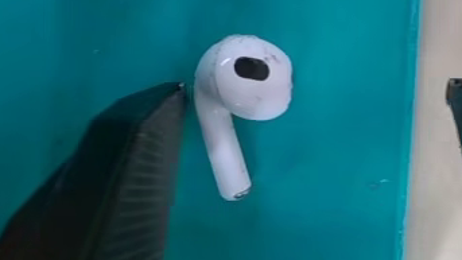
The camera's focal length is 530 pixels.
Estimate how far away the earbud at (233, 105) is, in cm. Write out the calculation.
Actual size ≈ 2.8 cm
Edges: (210, 157), (263, 41)
Size in the image = √((263 − 210)² + (157 − 41)²) = 128 px
Distance from the camera = focal length × actual size / size in the image = 530 × 2.8 / 128 = 11.6 cm
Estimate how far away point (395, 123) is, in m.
0.125
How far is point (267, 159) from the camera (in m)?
0.122
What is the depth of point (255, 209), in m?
0.123
